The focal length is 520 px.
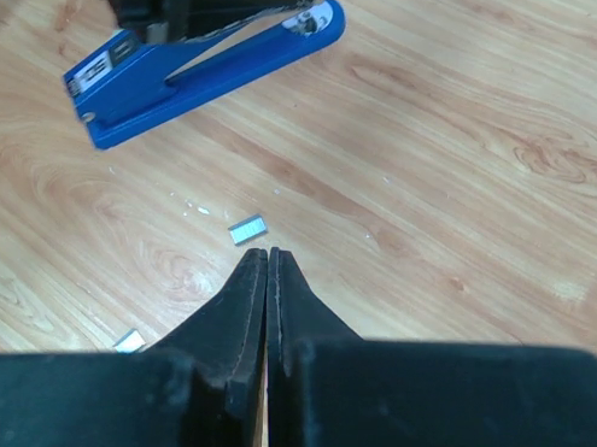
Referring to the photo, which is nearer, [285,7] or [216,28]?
[216,28]

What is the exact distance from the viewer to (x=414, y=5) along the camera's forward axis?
377mm

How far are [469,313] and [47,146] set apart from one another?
1.079 feet

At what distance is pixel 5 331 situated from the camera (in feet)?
1.195

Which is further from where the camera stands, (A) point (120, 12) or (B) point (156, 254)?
(B) point (156, 254)

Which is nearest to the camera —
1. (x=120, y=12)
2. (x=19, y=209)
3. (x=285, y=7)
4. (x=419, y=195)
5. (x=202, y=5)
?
(x=120, y=12)

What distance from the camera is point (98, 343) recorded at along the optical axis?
0.355 metres

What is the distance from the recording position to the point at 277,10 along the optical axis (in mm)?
237

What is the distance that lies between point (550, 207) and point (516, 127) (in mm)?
58

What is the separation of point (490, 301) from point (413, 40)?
7.43 inches

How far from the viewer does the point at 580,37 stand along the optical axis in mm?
359

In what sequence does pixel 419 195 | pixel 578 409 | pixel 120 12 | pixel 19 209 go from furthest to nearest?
pixel 19 209, pixel 419 195, pixel 120 12, pixel 578 409

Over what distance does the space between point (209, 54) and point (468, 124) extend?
0.608 ft

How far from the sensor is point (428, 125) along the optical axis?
35.9 centimetres

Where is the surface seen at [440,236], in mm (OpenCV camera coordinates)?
(92, 8, 345)

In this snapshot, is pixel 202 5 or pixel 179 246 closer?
pixel 202 5

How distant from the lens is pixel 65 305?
36.3 cm

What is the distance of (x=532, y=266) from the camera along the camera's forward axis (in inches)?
13.20

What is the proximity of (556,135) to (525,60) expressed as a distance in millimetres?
57

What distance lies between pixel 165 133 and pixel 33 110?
0.380ft

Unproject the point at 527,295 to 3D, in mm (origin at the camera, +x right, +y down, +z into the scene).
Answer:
(142, 45, 332)

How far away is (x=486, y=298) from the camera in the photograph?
0.335 metres

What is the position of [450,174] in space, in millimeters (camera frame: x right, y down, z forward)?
(101, -33, 351)
